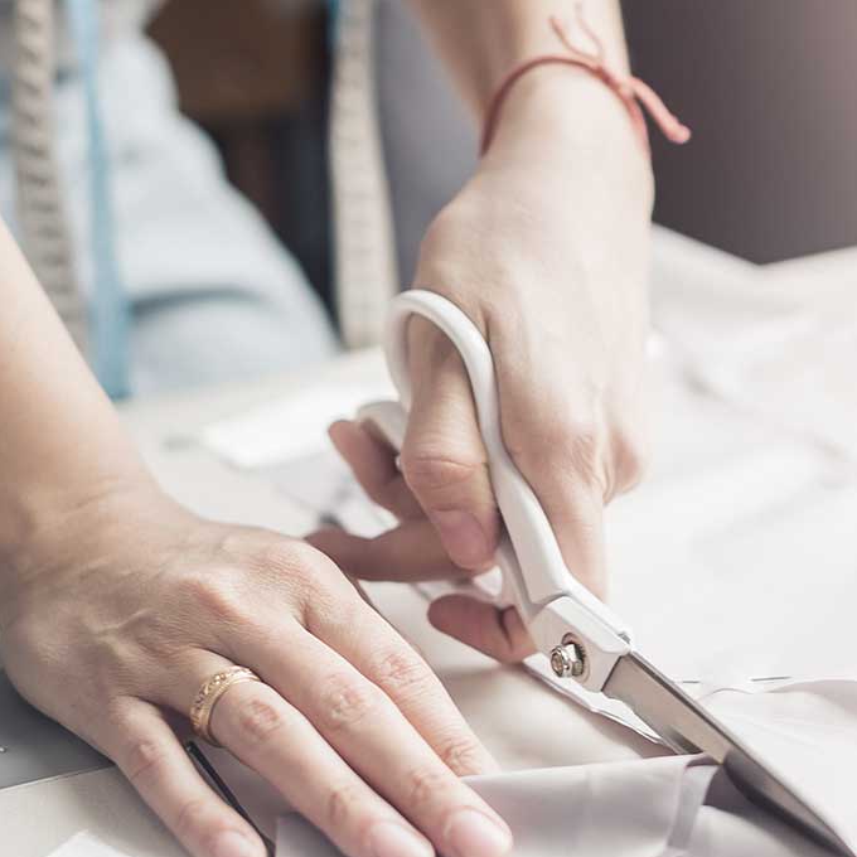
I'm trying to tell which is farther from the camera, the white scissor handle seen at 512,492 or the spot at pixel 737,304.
the spot at pixel 737,304

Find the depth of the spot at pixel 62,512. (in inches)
~28.6 inches

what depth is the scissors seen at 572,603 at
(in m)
~0.674 meters

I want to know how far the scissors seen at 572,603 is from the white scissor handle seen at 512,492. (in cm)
~4.6 centimeters

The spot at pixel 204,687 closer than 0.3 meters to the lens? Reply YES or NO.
NO

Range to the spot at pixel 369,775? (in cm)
~64.1 centimeters

